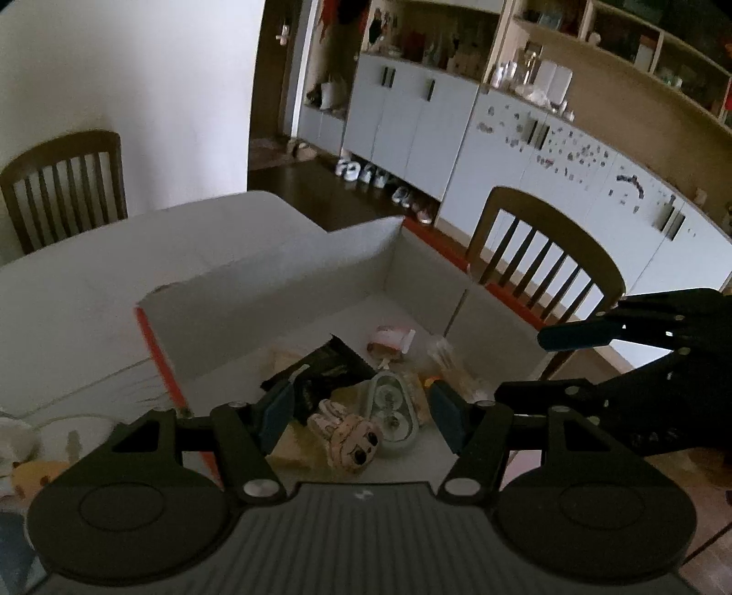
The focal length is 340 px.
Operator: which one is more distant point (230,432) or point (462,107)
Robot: point (462,107)
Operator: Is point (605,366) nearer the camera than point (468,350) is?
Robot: no
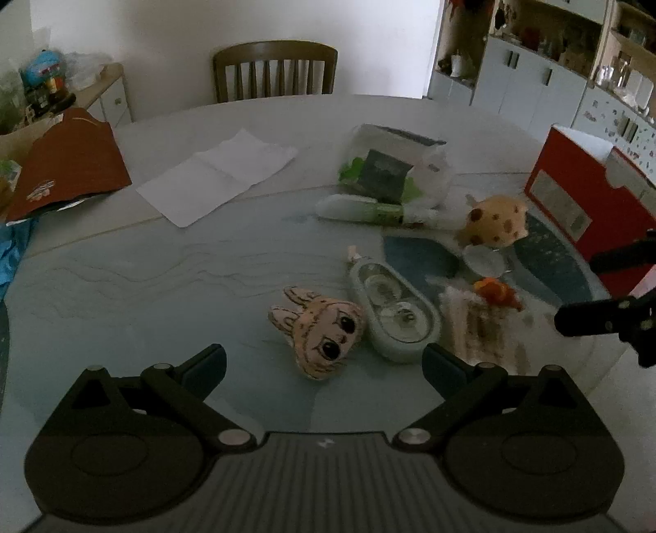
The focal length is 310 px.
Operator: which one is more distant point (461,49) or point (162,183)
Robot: point (461,49)
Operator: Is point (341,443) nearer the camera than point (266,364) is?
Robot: yes
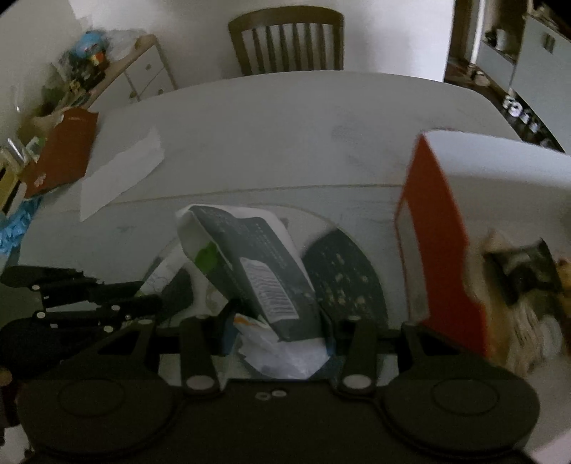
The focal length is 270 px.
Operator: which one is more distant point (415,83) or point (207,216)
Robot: point (415,83)
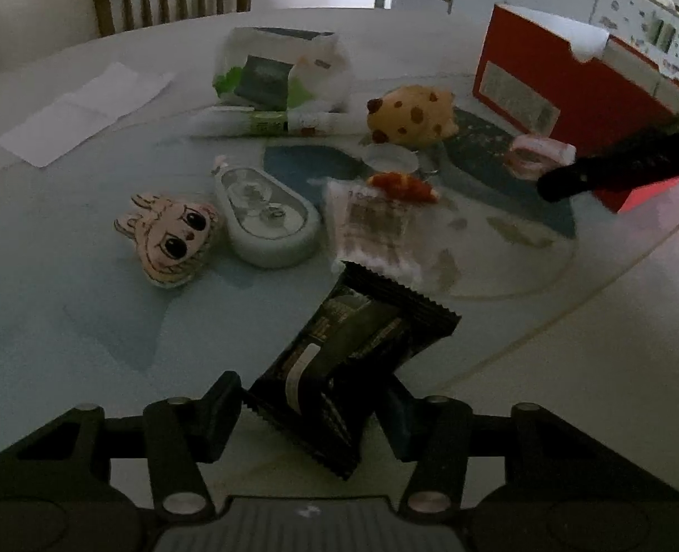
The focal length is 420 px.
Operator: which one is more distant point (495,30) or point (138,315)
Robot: point (495,30)
